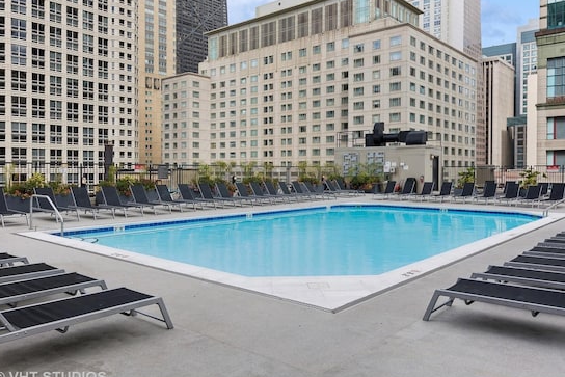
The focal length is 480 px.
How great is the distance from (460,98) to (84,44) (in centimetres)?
6229

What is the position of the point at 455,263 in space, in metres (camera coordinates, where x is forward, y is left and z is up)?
(7.48, -2.69, -1.16)

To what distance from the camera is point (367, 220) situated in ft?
52.9

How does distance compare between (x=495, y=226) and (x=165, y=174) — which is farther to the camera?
(x=165, y=174)

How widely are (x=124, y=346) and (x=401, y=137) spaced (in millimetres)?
27950

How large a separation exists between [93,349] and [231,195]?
15.8 meters

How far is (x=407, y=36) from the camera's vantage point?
6197 cm

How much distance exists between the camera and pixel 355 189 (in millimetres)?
28187

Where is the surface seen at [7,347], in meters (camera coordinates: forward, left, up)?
(3.89, 2.18, -1.26)

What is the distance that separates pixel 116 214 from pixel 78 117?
229 ft

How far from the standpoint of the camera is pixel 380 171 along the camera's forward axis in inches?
1149

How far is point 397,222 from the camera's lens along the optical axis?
15.6 m

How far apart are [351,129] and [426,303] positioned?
6407 cm

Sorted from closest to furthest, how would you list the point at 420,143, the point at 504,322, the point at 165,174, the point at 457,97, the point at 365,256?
1. the point at 504,322
2. the point at 365,256
3. the point at 165,174
4. the point at 420,143
5. the point at 457,97

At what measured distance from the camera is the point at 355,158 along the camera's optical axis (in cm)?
3058

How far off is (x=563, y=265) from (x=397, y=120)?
59.6m

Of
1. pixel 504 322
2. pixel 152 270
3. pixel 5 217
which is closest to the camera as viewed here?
pixel 504 322

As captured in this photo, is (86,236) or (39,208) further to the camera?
(39,208)

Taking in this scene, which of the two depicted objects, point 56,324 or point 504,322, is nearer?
point 56,324

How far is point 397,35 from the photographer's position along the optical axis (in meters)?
62.6

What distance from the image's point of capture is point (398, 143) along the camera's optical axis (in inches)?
1240

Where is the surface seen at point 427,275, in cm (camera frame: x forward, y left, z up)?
(663, -200, -120)

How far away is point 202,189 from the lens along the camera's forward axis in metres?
18.6
